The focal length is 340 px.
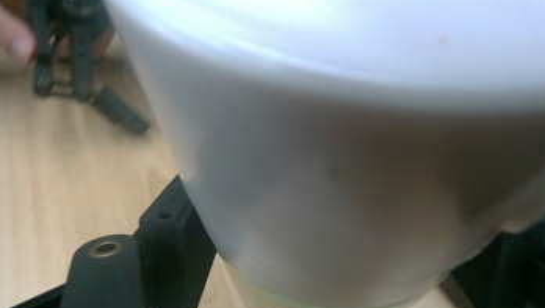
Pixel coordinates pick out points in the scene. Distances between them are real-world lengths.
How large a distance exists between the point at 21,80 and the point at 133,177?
0.556 feet

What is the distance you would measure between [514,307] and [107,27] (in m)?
0.28

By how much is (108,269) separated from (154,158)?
191 millimetres

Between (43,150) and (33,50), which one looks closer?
(33,50)

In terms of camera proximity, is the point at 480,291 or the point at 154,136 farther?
the point at 154,136

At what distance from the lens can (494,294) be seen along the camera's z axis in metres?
0.07

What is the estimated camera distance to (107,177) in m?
0.24

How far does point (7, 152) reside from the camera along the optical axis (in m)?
0.26

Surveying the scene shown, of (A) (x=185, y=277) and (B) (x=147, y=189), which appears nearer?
(A) (x=185, y=277)

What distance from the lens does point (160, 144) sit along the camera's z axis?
254 mm

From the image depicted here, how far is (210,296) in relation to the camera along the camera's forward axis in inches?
7.26

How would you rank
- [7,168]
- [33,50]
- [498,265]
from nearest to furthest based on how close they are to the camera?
1. [498,265]
2. [33,50]
3. [7,168]

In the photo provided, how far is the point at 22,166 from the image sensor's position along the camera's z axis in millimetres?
251

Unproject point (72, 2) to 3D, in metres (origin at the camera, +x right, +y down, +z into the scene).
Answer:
(-0.131, -0.100, 0.232)

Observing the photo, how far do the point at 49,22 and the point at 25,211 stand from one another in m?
0.12

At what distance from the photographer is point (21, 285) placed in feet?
0.64

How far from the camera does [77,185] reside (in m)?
0.24

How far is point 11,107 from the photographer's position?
291 millimetres

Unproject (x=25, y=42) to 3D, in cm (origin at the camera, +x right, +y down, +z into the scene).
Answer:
(-15.5, -7.0, 22.4)

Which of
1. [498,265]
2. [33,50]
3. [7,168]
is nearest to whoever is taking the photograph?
[498,265]

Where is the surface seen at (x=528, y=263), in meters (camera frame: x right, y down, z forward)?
(0.056, 0.024, 0.070)

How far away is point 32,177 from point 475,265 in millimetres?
271
